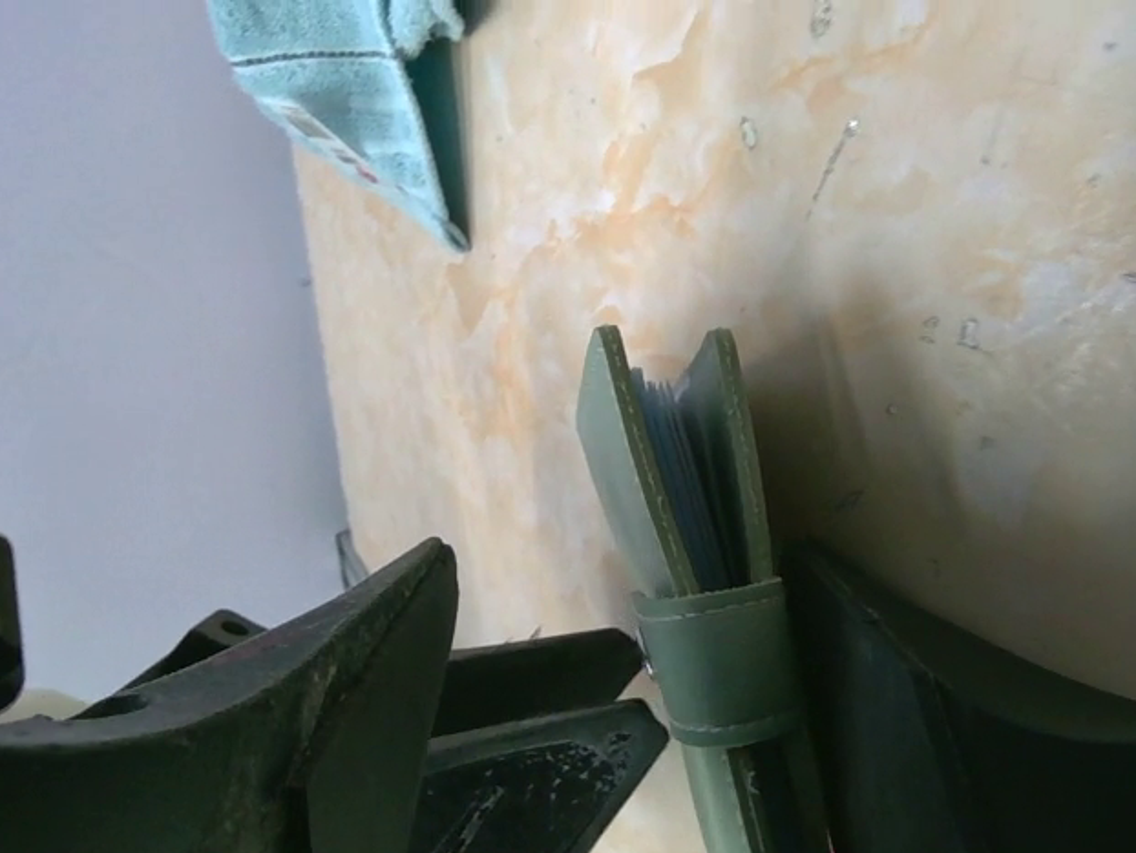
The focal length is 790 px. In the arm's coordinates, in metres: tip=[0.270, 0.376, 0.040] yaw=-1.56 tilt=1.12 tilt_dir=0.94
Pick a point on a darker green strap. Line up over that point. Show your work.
Darker green strap: at (713, 634)
Spot straight below the gripper: (754, 520)
Gap right in the image ≈ 0.032 m, after correcting for the viewing angle (in raw pixels, the point is left of the landing spot)
Gap up in the image ≈ 0.000 m
Image right, in the arm's axes = (cos(yaw), sin(yaw)) = (cos(-1.56), sin(-1.56)) = (0.011, -1.000)
Image up, in the arm's axes = (-sin(yaw), cos(yaw)) = (1.000, 0.011)
Move = gap right * image right + gap up * image up = 0.032 * (0.011, -1.000) + 0.000 * (1.000, 0.011) = (0.000, -0.032) m
Goal = tip + move = (0.270, 0.376) + (0.000, -0.032) = (0.270, 0.344) m
Distance to move = sqrt(0.000^2 + (-0.032)^2) = 0.032 m
Lined up before moving (within 0.02 m)? 0.032 >= 0.02, so no
